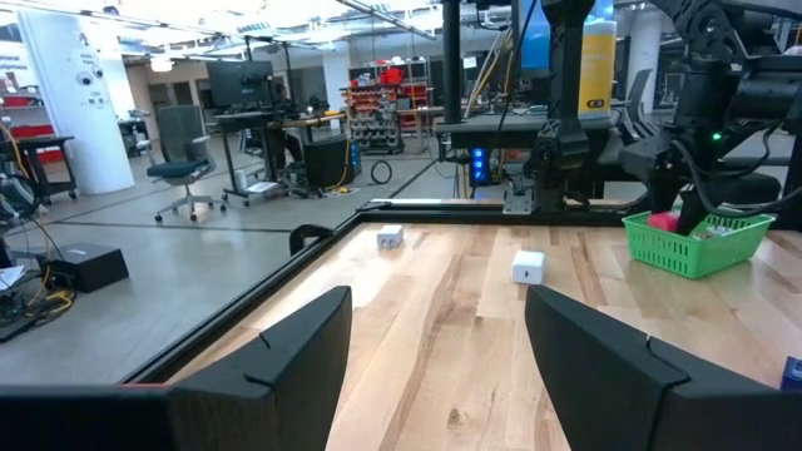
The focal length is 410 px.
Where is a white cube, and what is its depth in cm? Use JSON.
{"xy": [530, 261], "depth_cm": 52.1}
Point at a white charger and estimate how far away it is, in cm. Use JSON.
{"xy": [391, 233], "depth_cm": 68.1}
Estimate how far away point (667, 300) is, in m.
0.46
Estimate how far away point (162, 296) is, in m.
2.50
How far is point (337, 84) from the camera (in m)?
4.93
